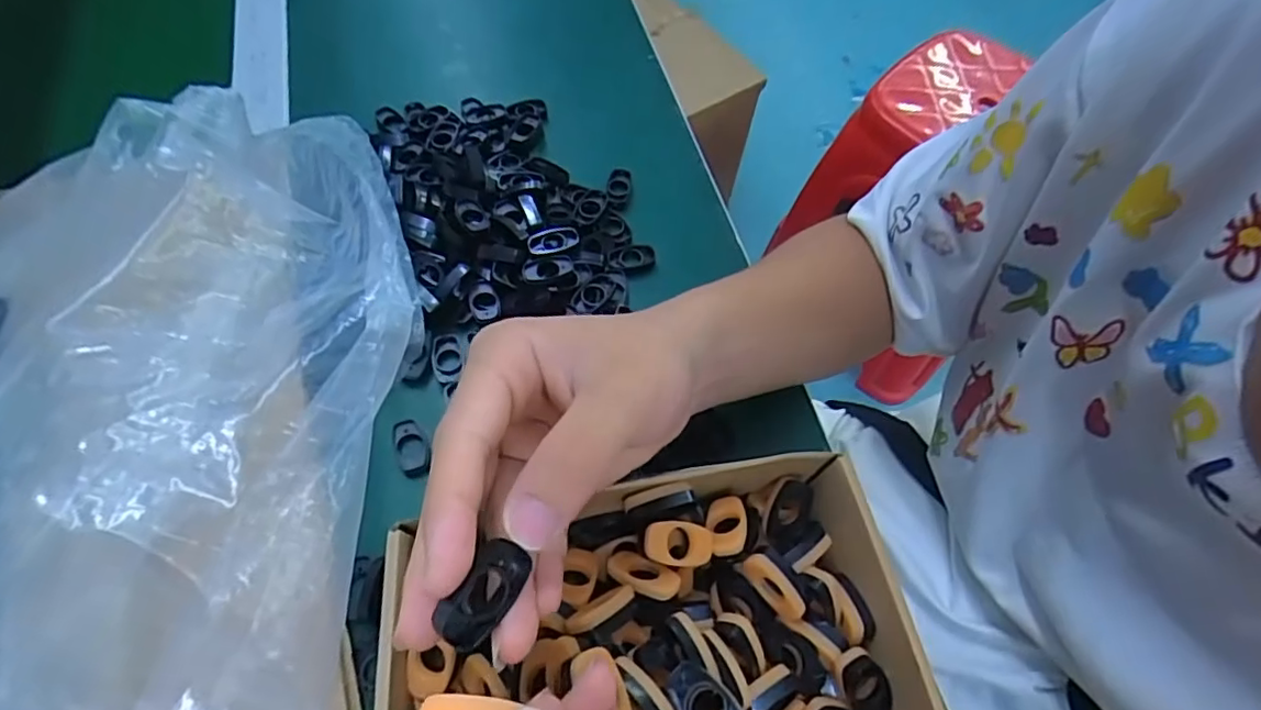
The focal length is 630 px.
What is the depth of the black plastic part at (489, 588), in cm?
18.6
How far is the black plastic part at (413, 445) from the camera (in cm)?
35.4
